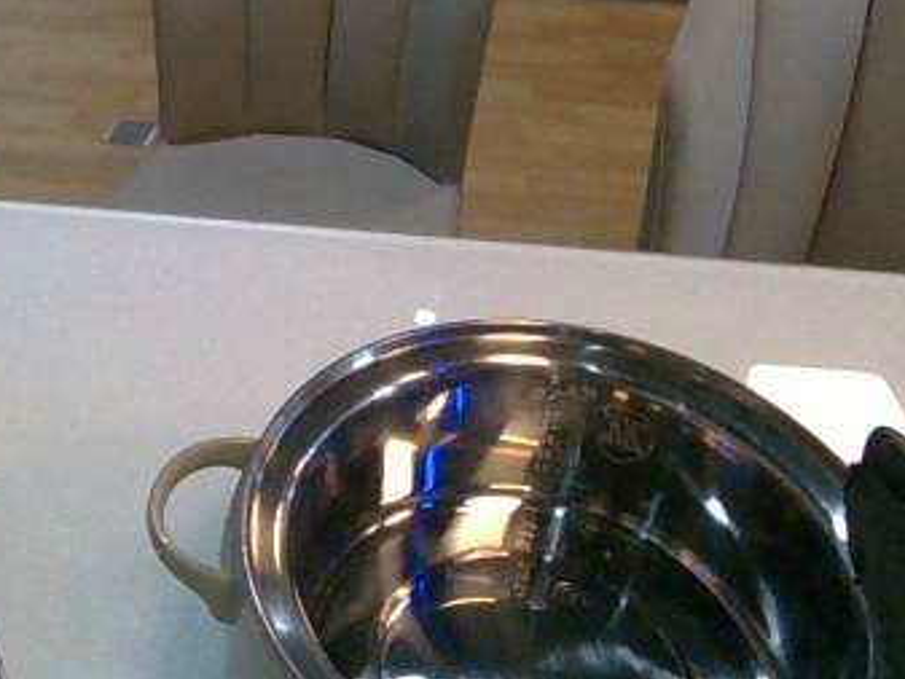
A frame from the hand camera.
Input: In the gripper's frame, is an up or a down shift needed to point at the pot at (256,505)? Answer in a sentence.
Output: Move down.
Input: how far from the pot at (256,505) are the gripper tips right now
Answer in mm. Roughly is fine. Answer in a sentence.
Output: The pot at (256,505) is 294 mm away.
